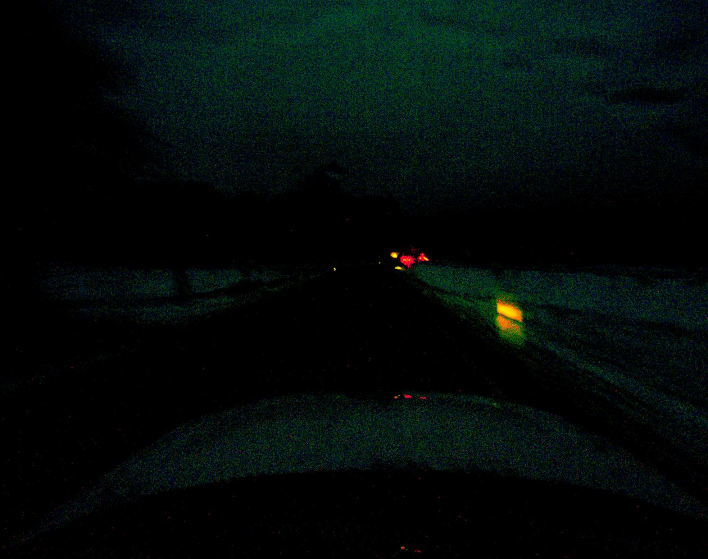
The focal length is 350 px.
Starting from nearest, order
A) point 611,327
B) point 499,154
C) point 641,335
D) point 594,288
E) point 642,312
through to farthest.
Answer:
1. point 499,154
2. point 641,335
3. point 611,327
4. point 642,312
5. point 594,288

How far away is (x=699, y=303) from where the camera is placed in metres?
16.5

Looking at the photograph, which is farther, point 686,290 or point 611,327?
point 686,290

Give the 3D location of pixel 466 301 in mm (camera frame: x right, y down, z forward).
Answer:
(4696, 848, 14421)

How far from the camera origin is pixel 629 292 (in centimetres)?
2129

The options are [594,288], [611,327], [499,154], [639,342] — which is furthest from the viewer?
[594,288]

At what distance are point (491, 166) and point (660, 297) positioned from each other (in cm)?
1928

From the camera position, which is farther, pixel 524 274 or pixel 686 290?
pixel 686 290

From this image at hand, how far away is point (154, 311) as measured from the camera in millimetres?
6668

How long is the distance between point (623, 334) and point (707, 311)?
9.12 meters

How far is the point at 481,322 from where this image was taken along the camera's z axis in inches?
324

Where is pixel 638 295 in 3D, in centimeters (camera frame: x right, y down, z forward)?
(1641, 89, 1947)

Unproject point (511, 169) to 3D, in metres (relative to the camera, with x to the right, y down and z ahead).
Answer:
(2.72, -1.88, 5.78)

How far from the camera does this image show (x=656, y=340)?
788 centimetres

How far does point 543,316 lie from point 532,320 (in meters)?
1.46

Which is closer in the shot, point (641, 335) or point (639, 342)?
point (639, 342)

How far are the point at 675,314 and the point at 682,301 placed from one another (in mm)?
6072

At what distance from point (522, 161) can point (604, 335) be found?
17.2 ft

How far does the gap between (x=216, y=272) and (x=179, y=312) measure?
77.4 ft

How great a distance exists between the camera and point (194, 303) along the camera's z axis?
1292 cm

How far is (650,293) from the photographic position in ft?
67.6

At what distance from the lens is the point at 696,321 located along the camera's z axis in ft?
37.7

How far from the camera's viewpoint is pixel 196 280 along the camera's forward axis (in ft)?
75.8
